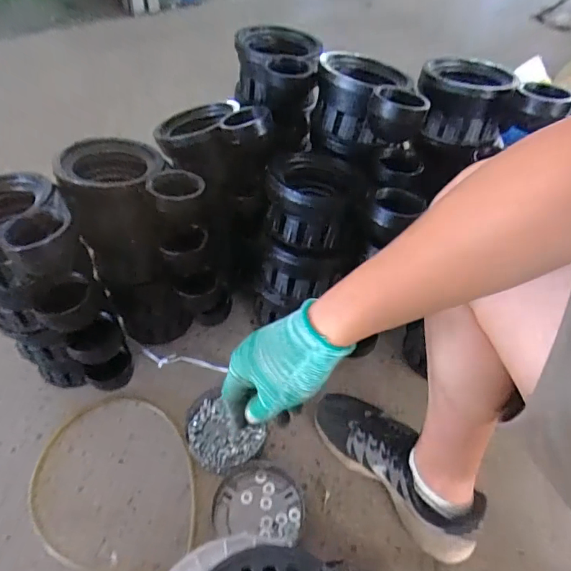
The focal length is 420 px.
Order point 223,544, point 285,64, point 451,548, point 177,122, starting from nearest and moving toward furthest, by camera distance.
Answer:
1. point 223,544
2. point 451,548
3. point 285,64
4. point 177,122

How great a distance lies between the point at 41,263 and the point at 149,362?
1.043 ft

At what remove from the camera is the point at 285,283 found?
65.0 centimetres

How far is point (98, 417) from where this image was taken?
70.6 cm

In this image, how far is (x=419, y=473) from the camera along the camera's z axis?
0.56 m

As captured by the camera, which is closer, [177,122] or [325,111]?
[325,111]

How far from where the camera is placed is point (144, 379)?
749 mm

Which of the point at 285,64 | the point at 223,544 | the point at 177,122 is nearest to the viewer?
the point at 223,544

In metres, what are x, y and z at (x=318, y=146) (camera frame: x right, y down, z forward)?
(0.052, -0.219, 0.666)

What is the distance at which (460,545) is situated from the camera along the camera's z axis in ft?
1.92

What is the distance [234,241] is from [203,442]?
33.5 cm

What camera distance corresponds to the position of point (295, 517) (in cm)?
62.4

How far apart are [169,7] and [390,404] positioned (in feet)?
6.87

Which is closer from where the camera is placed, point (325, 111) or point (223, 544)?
point (223, 544)

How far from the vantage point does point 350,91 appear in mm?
585

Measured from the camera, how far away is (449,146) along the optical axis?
66.1 centimetres

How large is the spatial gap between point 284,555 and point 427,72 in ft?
2.18

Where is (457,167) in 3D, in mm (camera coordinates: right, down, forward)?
(270, -185, 667)

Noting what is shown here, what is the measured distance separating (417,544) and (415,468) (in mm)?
127

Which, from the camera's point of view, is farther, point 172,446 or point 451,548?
point 172,446

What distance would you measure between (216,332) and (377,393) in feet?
1.06

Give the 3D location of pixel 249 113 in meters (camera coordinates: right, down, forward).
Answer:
(-0.056, -0.263, 0.648)

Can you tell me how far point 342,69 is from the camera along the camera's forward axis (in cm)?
68.0
